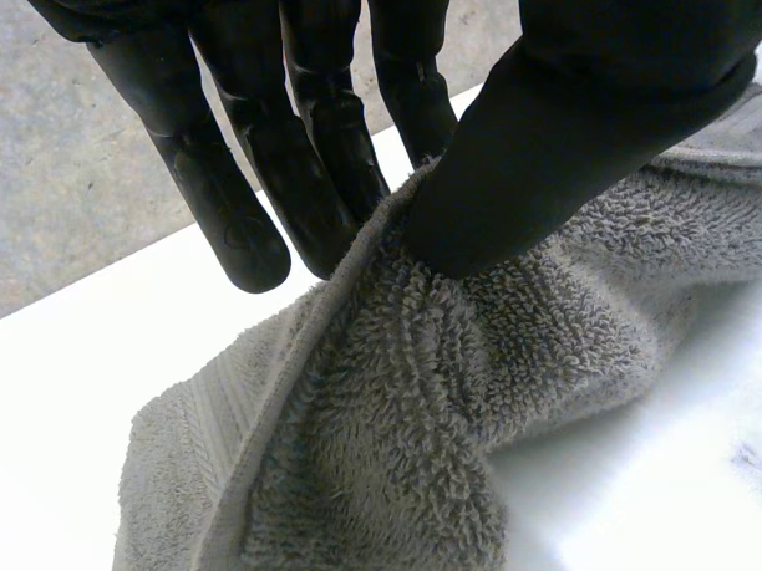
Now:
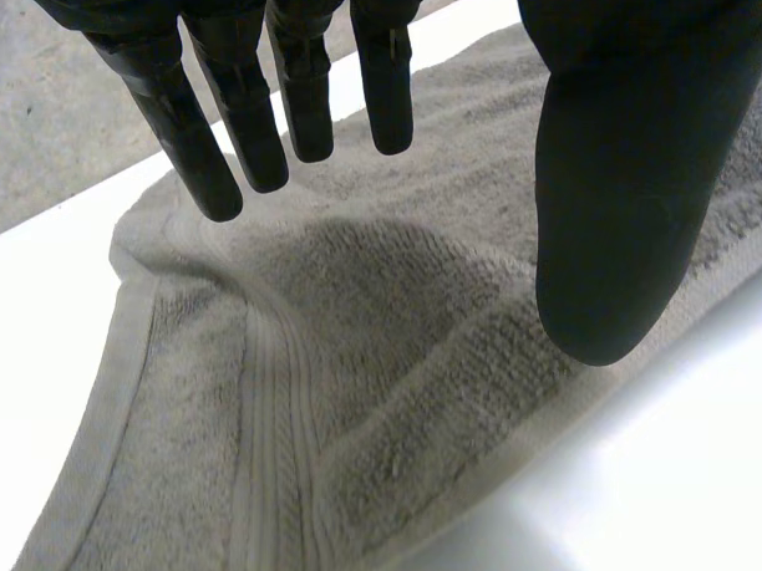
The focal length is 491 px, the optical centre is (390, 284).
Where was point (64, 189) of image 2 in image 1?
[113, 253]
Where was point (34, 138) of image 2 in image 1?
[92, 209]
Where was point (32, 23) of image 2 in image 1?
[100, 113]
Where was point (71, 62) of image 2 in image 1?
[130, 145]
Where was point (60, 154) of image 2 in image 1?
[112, 223]
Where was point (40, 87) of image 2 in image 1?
[101, 166]
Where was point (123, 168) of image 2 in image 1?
[166, 235]
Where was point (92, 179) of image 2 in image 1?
[138, 245]
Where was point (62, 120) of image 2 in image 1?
[117, 193]
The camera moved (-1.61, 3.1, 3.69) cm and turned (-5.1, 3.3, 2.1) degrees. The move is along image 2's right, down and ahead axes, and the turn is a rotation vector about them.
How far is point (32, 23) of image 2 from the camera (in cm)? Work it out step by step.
Same point in image 1: (100, 113)
Lens distortion: small
Corrected for the turn = (100, 113) rotated by (5.1, -3.3, -2.1) degrees = (41, 67)
Parallax in y = 67 - 23 = 44 px
Pixels from centre = 67 - 284 = -217 px
Depth = (focal length × move down - pixels from centre × move ahead) / parallax = (491 × 3.1 - (-217) × 3.69) / 44 = (1522.1 - (-800.73)) / 44 = 2322.83 / 44 = 52.8 cm
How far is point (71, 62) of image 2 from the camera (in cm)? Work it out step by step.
Same point in image 1: (130, 145)
Lens distortion: small
Corrected for the turn = (130, 145) rotated by (5.1, -3.3, -2.1) degrees = (78, 102)
Parallax in y = 102 - 62 = 40 px
Pixels from centre = 102 - 284 = -182 px
Depth = (focal length × move down - pixels from centre × move ahead) / parallax = (491 × 3.1 - (-182) × 3.69) / 40 = (1522.1 - (-671.58)) / 40 = 2193.68 / 40 = 54.8 cm
